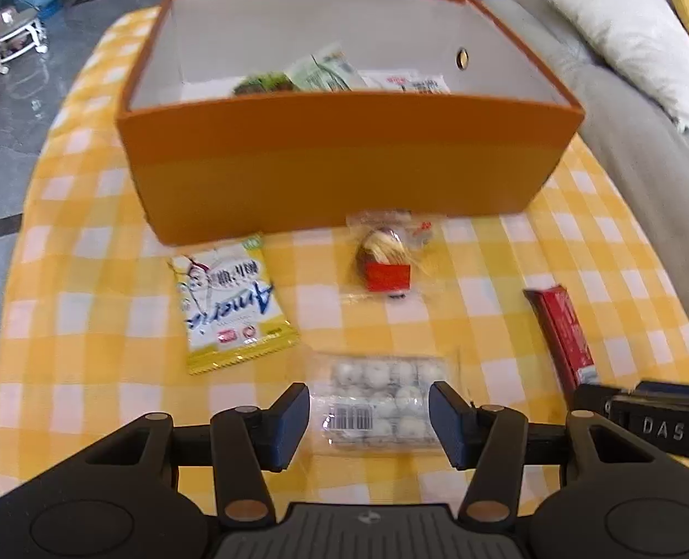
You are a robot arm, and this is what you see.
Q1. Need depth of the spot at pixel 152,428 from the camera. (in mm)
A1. The spot at pixel 152,428 sits about 87 millimeters away.

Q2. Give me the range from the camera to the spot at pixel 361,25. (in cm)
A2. Roughly 35.6 centimeters.

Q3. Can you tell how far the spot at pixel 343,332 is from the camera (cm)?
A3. 25.6 centimeters from the camera.

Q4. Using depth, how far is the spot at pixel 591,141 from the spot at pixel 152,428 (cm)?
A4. I get 67.7 centimeters.

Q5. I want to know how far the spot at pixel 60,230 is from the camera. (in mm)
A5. Around 268 millimeters.

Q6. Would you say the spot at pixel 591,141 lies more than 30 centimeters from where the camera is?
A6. yes

